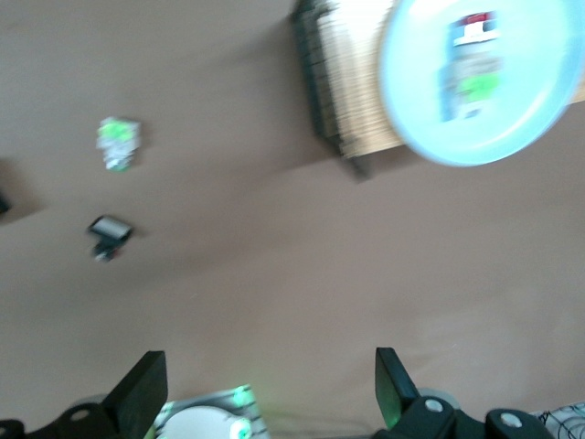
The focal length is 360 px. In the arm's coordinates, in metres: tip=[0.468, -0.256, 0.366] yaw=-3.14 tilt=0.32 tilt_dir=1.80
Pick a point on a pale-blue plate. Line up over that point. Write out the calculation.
Pale-blue plate: at (411, 91)
Where the gripper would land: (268, 166)
Error right in the picture: about 0.133 m
Error up in the picture: about 0.106 m
Picture right, in the arm's axes = (cos(yaw), sin(yaw)) = (cos(-3.14), sin(-3.14)) = (-1.000, -0.002)
Picture up, in the arm's axes = (-sin(yaw), cos(yaw)) = (0.002, -1.000)
Move = error right * picture right + error up * picture up = 0.133 * (-1.000, -0.002) + 0.106 * (0.002, -1.000) = (-0.133, -0.106) m
Goal = tip + move = (0.468, -0.256) + (-0.133, -0.106) = (0.335, -0.362) m
Distance to move = sqrt((-0.133)^2 + (-0.106)^2) = 0.170 m
Lined up to begin with (within 0.02 m)? 0.170 >= 0.02, so no
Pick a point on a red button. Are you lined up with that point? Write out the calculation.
Red button: at (477, 18)
Where the gripper would land: (268, 166)
Error right in the picture: about 0.188 m
Error up in the picture: about 0.166 m
Picture right, in the arm's axes = (cos(yaw), sin(yaw)) = (cos(-3.14), sin(-3.14)) = (-1.000, -0.002)
Picture up, in the arm's axes = (-sin(yaw), cos(yaw)) = (0.002, -1.000)
Move = error right * picture right + error up * picture up = 0.188 * (-1.000, -0.002) + 0.166 * (0.002, -1.000) = (-0.188, -0.166) m
Goal = tip + move = (0.468, -0.256) + (-0.188, -0.166) = (0.280, -0.422) m
Distance to move = sqrt((-0.188)^2 + (-0.166)^2) = 0.251 m
Lined up (within 0.02 m)? 0.251 >= 0.02, so no
